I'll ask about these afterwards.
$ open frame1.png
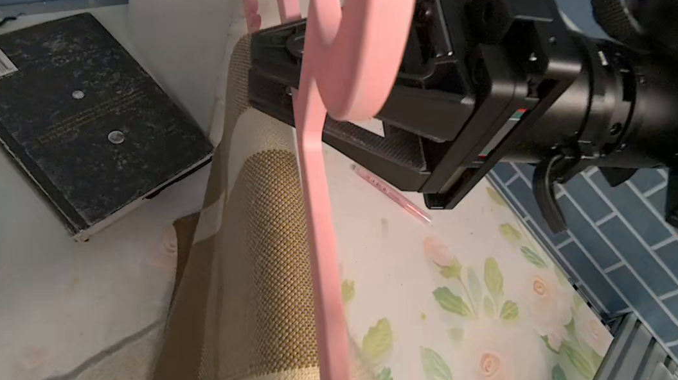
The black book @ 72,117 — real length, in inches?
approx. 8.6 inches
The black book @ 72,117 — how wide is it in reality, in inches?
approx. 6.0 inches
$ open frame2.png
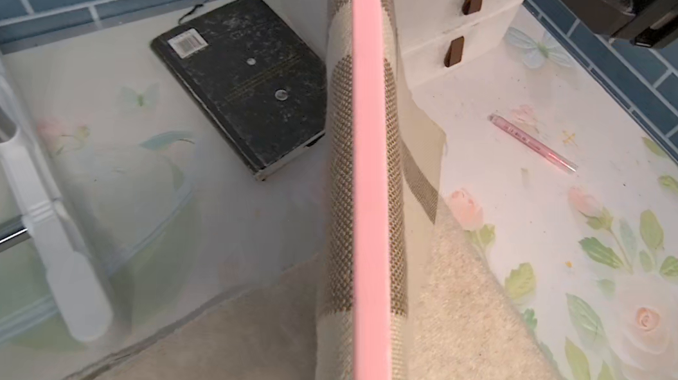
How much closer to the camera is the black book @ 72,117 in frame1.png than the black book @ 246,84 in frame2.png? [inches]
3.0 inches
